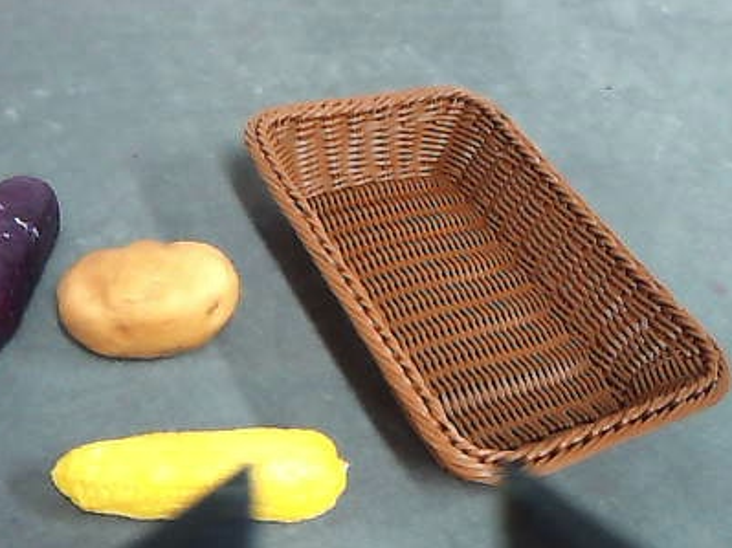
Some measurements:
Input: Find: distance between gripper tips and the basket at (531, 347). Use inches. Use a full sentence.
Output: The basket at (531, 347) is located 15.6 in from the end effector's fingertips.
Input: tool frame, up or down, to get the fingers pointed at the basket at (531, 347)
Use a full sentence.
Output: In the end effector's frame, pointing straight at the basket at (531, 347) requires the gripper to move down.
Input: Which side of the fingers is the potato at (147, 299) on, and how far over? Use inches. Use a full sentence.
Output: Compared with the fingertips, the potato at (147, 299) sits off to the side by 4.6 in to the left.
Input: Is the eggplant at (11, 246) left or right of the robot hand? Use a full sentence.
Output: The eggplant at (11, 246) is positioned to the gripper's left.
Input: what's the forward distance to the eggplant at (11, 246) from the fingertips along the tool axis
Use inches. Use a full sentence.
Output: Counting only the direction the gripper points, the eggplant at (11, 246) is ahead of the jaw tips by 12.5 in.
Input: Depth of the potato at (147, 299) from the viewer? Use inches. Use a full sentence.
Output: From where the picture was taken, the potato at (147, 299) is about 16.7 in away.
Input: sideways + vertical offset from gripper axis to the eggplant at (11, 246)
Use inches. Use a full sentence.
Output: The alignment correction needed for the eggplant at (11, 246) in the gripper frame is 7.7 in to the left and 1.9 in down.
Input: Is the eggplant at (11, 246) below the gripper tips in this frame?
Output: No.
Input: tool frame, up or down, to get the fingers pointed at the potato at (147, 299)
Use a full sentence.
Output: In gripper coordinates, pointing straight at the potato at (147, 299) requires the gripper to move down.
